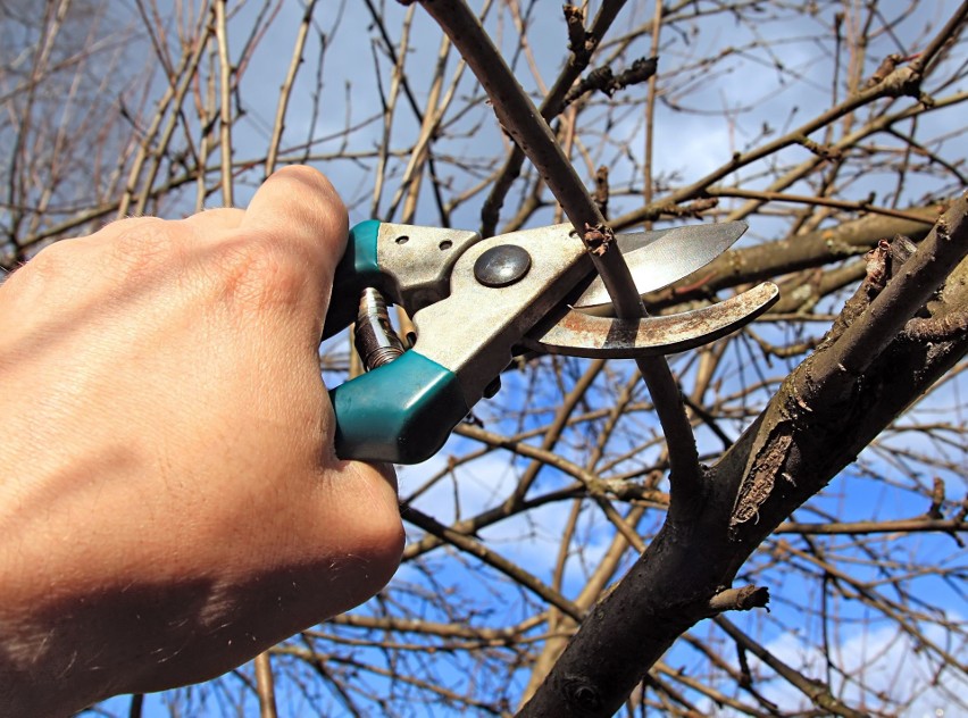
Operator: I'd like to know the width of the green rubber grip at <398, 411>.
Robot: Somewhere near 2.4 centimetres.
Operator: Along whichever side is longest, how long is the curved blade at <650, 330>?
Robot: Looks like 6.1 centimetres.
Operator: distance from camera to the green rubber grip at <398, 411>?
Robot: 31.5 centimetres or so.
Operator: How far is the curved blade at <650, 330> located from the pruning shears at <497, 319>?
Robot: Approximately 3.9 centimetres.
